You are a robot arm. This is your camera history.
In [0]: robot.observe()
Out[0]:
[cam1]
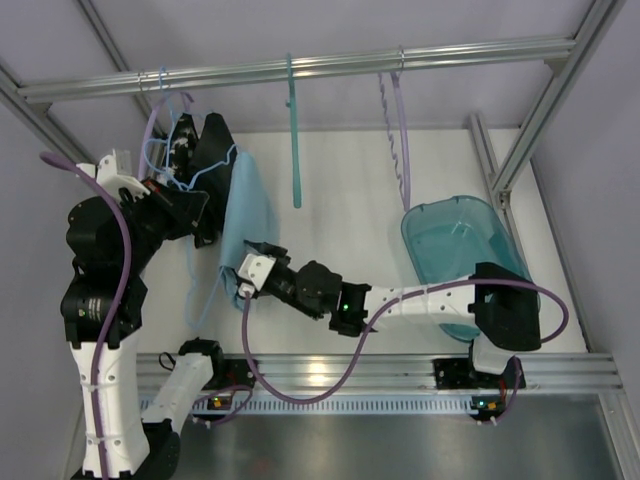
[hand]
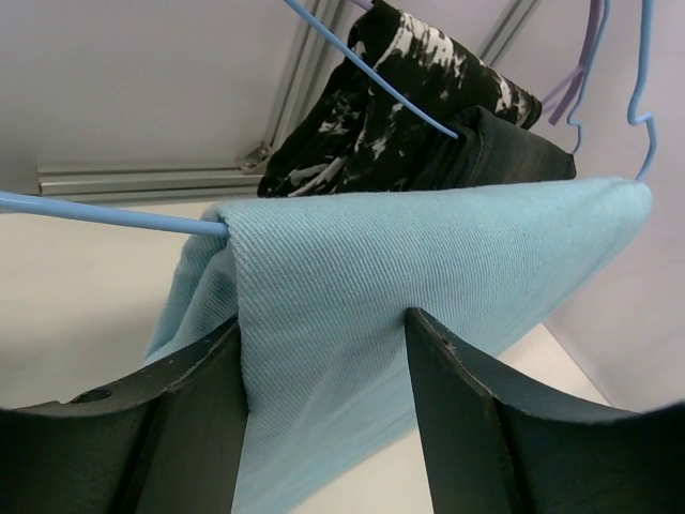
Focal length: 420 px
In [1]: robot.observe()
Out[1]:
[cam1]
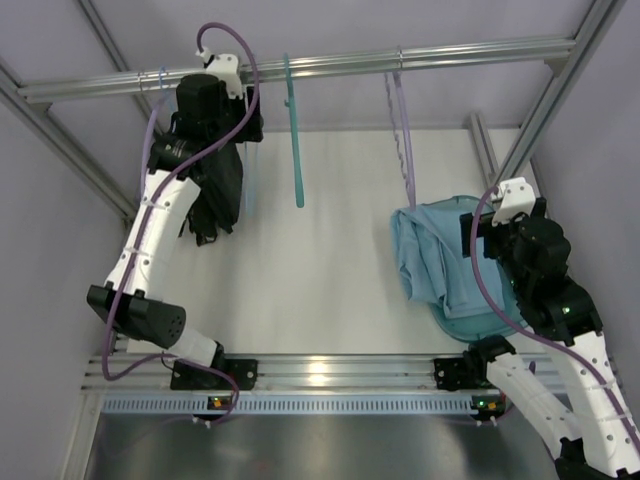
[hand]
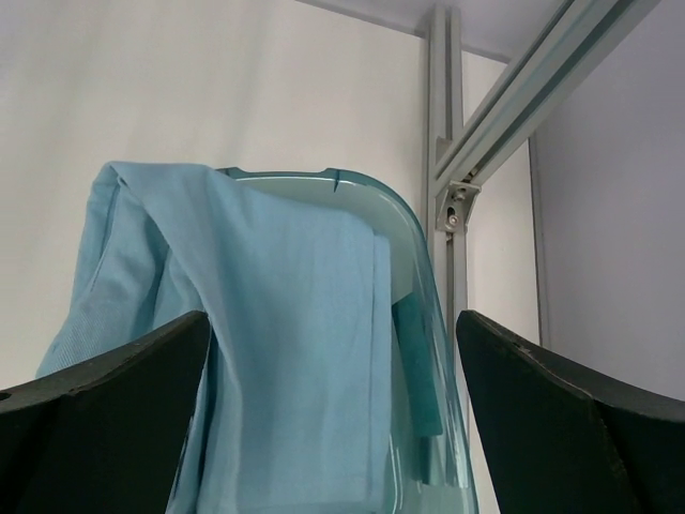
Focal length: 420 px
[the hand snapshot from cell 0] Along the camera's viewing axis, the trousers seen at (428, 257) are 0.136 metres out.
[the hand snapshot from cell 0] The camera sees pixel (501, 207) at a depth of 0.167 metres.
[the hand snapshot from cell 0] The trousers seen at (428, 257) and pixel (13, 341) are 0.365 metres apart.
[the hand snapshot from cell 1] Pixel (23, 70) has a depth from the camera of 0.449 metres.
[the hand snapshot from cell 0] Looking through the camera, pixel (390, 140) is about 0.323 metres away.
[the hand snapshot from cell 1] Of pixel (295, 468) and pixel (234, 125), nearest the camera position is pixel (295, 468).
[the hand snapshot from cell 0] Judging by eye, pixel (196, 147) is 0.564 metres from the camera.
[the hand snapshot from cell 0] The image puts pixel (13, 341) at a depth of 0.338 metres.
